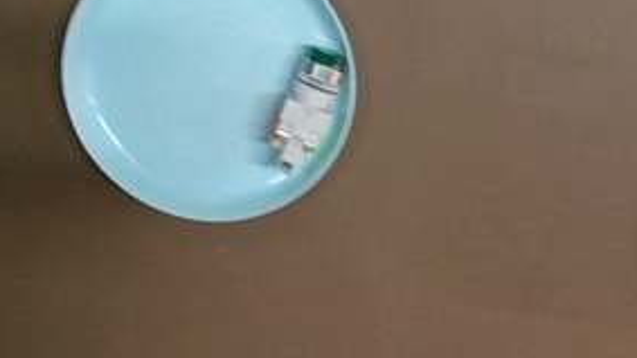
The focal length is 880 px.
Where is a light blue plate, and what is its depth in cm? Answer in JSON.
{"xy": [190, 34], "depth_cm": 55.9}
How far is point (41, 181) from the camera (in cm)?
58.6
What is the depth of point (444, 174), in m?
0.598
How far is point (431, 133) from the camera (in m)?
0.588
